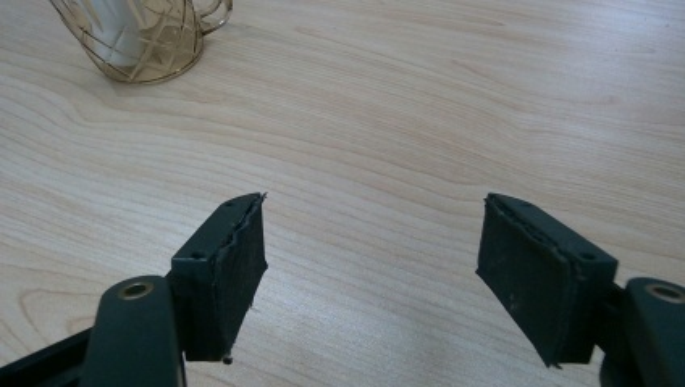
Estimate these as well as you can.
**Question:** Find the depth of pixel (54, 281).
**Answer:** 15.2 centimetres

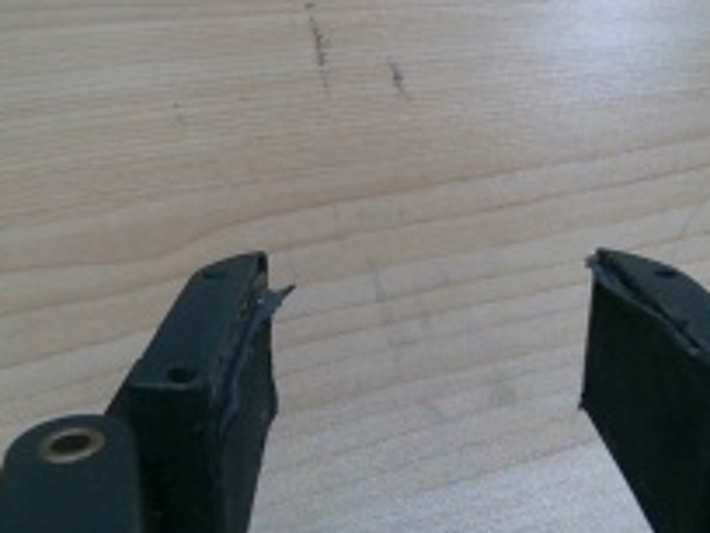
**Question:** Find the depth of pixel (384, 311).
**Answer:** 17.8 centimetres

